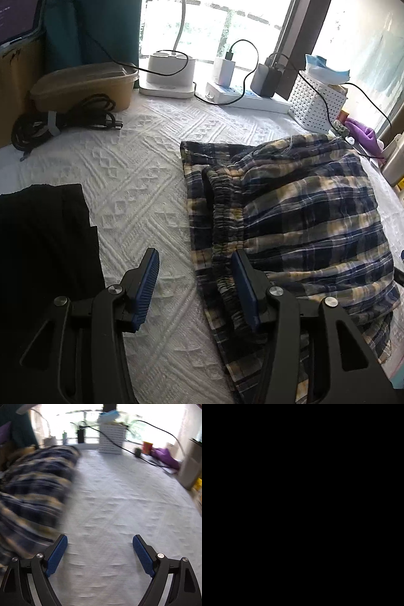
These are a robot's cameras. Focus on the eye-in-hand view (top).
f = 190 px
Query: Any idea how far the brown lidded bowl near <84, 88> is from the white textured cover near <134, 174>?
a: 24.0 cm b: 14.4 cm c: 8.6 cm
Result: b
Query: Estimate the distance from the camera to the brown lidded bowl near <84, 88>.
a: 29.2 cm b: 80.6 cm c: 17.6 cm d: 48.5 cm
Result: c
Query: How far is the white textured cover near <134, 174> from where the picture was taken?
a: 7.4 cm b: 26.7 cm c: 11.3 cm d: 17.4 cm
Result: d
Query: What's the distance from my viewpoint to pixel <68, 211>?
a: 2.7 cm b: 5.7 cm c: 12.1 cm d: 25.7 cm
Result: c
